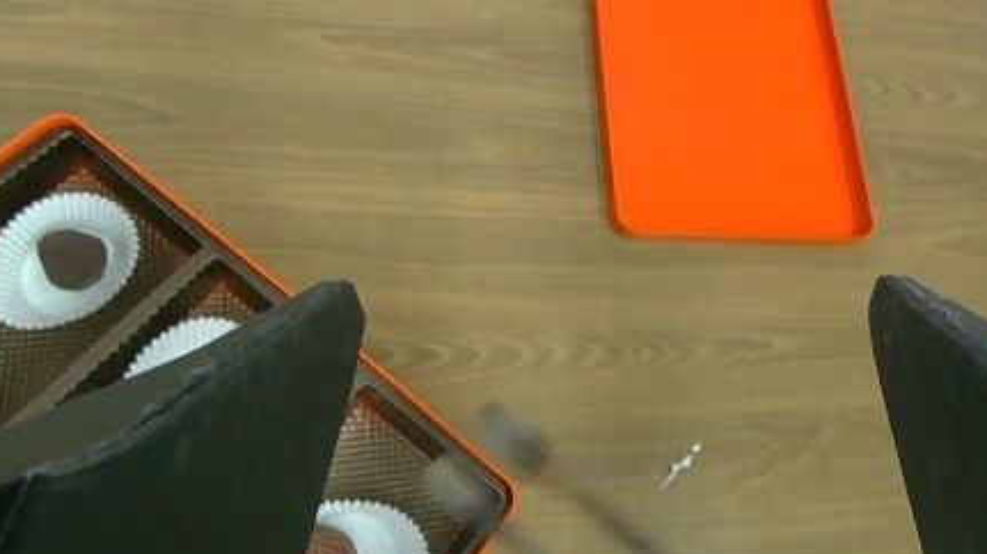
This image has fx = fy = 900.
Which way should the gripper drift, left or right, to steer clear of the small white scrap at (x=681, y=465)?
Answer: Left.
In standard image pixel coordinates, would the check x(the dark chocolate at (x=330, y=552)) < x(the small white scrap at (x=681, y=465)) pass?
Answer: Yes.
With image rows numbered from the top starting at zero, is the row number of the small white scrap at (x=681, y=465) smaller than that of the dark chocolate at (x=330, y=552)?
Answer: Yes.
